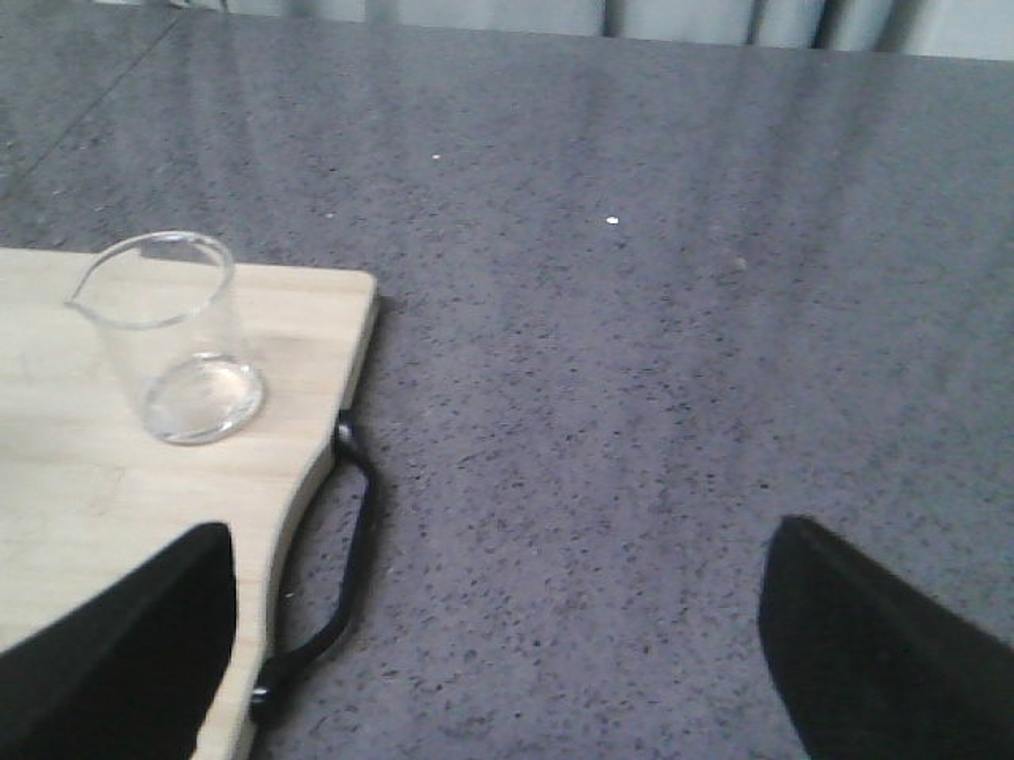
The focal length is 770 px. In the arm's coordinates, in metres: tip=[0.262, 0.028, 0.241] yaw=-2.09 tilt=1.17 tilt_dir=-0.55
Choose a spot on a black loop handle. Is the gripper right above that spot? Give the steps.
Black loop handle: pixel (333, 554)
Spot straight below the gripper: below the image
Gap right in the image ≈ -0.055 m
Gap up in the image ≈ 0.088 m
Image right, in the arm's axes = (cos(yaw), sin(yaw)) = (cos(-2.09), sin(-2.09)) = (-0.496, -0.868)
Image up, in the arm's axes = (-sin(yaw), cos(yaw)) = (0.868, -0.496)
Move = gap right × image right + gap up × image up = -0.055 × (-0.496, -0.868) + 0.088 × (0.868, -0.496) = (0.104, 0.004) m
Goal = tip + move = (0.262, 0.028) + (0.104, 0.004) = (0.366, 0.032) m
Distance to move = √(0.104² + 0.004²) = 0.104 m
Lined up (within 0.02 m)? 0.104 ≥ 0.02, so no
